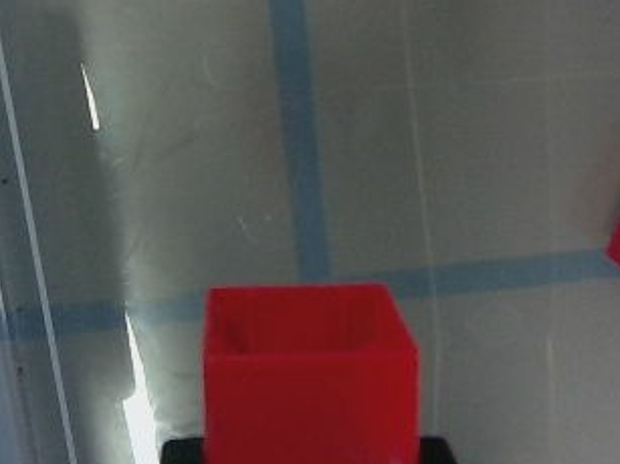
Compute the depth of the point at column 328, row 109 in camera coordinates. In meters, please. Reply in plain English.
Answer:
The distance between the lens and the point at column 328, row 109 is 0.264 meters.
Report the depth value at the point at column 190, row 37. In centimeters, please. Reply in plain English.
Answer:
The point at column 190, row 37 lies at roughly 25.5 centimeters from the camera.
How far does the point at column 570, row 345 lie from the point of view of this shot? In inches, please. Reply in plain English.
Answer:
Measured from the camera, the point at column 570, row 345 is 11.5 inches away.
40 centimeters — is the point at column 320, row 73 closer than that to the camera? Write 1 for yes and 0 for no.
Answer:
1
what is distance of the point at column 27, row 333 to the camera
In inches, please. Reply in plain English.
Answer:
The point at column 27, row 333 appears at a camera distance of 10.9 inches.
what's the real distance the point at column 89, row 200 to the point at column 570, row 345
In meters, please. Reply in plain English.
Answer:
Going straight from the point at column 89, row 200 to the point at column 570, row 345 covers 0.149 meters.
